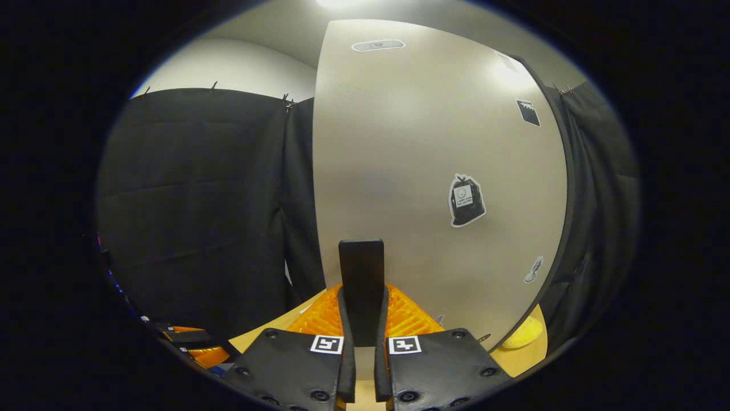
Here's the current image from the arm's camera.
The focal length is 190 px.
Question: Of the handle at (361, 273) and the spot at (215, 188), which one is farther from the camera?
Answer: The spot at (215, 188).

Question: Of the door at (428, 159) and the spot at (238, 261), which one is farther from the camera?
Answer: The spot at (238, 261).

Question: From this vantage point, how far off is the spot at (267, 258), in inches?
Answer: 40.7 inches.

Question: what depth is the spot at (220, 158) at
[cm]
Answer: 77.3 centimeters.

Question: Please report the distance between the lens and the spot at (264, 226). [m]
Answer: 1.026 meters.

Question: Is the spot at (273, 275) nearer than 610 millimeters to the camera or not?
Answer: No.

